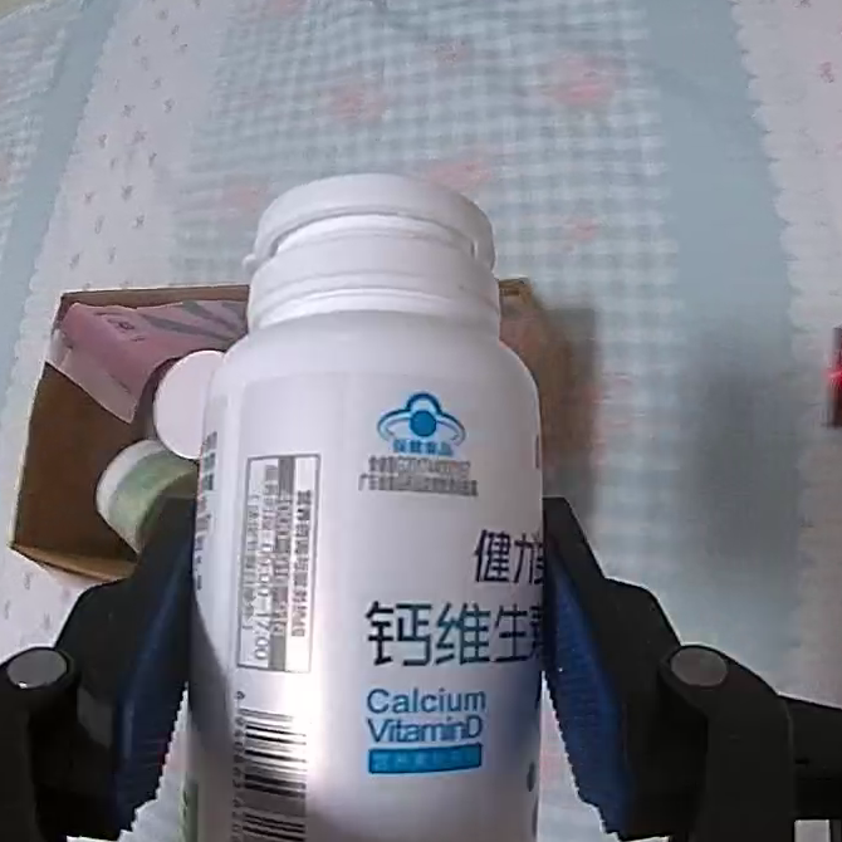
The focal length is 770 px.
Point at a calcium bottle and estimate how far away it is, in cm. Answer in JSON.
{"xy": [361, 801], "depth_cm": 7.5}
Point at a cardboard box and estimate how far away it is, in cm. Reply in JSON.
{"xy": [76, 437], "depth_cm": 48.5}
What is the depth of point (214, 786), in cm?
8.3
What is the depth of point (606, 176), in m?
0.44
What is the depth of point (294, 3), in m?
0.62
